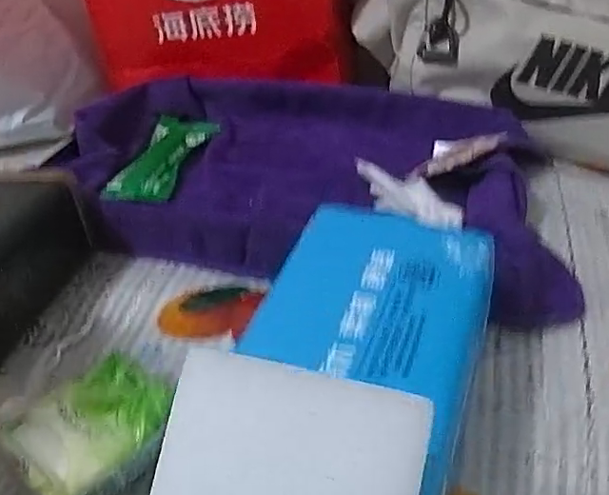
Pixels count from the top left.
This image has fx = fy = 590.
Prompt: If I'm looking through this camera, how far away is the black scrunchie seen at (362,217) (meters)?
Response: No black scrunchie in view, so I can't say.

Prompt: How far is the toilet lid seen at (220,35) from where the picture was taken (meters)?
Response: I can't spot any toilet lid.

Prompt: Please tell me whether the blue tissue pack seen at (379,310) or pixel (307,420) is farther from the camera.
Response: My answer is the blue tissue pack seen at (379,310).

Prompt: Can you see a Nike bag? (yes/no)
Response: yes

